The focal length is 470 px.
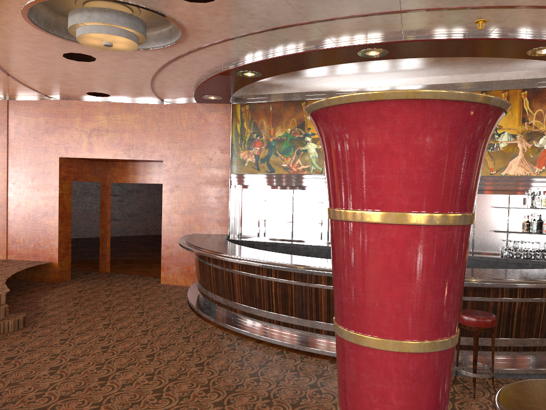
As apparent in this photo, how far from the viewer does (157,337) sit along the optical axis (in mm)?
5996

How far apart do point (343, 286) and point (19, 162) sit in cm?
994

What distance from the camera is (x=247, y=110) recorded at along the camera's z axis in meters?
8.97

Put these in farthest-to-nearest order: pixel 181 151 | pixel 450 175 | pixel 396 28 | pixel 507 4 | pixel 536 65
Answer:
pixel 181 151 → pixel 536 65 → pixel 396 28 → pixel 507 4 → pixel 450 175

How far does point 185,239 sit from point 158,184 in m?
12.9

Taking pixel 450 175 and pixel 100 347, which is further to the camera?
pixel 100 347

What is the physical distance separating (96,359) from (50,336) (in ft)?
3.73

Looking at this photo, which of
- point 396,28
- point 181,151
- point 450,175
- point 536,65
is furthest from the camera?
point 181,151

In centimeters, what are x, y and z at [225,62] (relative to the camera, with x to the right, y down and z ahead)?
(-65, -201, 640)

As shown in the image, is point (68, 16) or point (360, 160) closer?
point (360, 160)

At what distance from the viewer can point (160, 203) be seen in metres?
20.4

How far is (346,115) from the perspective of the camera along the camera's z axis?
82 cm

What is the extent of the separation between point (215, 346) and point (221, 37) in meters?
3.61

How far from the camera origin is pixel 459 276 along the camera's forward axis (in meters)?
0.86

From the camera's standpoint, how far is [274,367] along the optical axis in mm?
5070

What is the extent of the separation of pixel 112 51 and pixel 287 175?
4.02 m

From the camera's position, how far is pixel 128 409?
4.00 metres

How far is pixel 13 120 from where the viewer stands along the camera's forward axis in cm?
933

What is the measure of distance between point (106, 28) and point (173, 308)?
433 centimetres

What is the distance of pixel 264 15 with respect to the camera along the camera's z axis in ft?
15.3

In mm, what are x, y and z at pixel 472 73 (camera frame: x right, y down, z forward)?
(3124, -2150, 7396)

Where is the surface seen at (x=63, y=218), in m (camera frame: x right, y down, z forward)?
(-4.14, 0.13, 9.36)

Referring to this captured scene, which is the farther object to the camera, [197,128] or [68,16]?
[197,128]
